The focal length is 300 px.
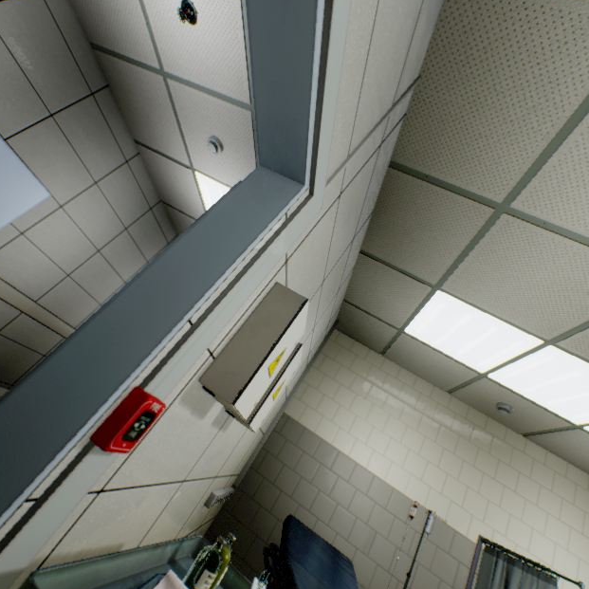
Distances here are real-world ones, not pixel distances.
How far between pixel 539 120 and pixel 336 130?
1.25 metres

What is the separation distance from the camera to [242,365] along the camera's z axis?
3.67 feet

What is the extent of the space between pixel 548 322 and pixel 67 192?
4953 millimetres

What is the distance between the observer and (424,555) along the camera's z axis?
3.35m

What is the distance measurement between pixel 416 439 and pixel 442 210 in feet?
10.1

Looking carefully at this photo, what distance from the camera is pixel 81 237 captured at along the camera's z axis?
3.87m

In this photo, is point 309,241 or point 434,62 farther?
point 434,62

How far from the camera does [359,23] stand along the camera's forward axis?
0.86 metres

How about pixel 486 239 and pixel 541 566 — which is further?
pixel 541 566

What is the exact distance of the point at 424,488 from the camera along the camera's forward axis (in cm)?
366

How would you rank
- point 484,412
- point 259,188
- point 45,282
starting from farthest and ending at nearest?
1. point 484,412
2. point 45,282
3. point 259,188

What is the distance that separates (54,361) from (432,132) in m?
2.17

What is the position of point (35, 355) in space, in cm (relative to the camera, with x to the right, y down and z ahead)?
(-353, 83, 412)

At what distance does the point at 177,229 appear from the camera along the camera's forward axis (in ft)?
17.0

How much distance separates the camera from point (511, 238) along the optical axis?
82.8 inches

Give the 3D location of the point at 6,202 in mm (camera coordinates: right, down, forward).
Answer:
(-2712, -864, 2842)

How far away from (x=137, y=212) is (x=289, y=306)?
4114 millimetres

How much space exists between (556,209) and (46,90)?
14.1 feet

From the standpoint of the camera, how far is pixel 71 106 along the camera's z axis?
3.11 m

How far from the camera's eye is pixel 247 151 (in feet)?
9.45

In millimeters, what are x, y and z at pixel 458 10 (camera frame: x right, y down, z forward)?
(770, -1332, 1432)

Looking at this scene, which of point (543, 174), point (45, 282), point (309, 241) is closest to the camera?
point (309, 241)

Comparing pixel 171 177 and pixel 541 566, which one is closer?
pixel 541 566
